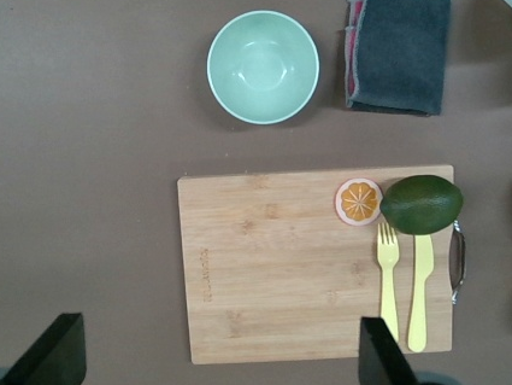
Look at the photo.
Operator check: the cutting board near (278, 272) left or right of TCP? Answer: Right.
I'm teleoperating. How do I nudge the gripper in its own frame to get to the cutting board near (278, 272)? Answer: 1.6 inches right, 5.0 inches down, 15.6 inches forward.
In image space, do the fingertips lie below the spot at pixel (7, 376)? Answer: No.
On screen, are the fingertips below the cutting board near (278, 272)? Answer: Yes.
